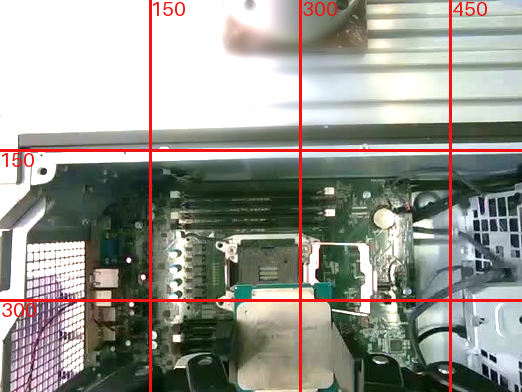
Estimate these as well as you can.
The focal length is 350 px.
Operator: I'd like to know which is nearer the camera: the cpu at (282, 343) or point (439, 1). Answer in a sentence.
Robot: The cpu at (282, 343) is closer to the camera.
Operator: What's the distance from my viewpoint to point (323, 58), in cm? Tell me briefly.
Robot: 38.3 cm, roughly.
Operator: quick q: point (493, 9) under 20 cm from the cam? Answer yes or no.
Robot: No
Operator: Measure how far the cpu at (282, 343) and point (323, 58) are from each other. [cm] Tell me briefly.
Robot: roughly 32.0 cm
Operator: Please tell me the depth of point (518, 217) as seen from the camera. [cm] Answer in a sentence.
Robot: The depth is 28.0 cm.
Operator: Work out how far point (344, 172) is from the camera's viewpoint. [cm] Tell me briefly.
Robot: 32.1 cm or so.
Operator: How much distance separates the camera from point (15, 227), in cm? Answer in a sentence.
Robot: The camera is 21.6 cm from point (15, 227).
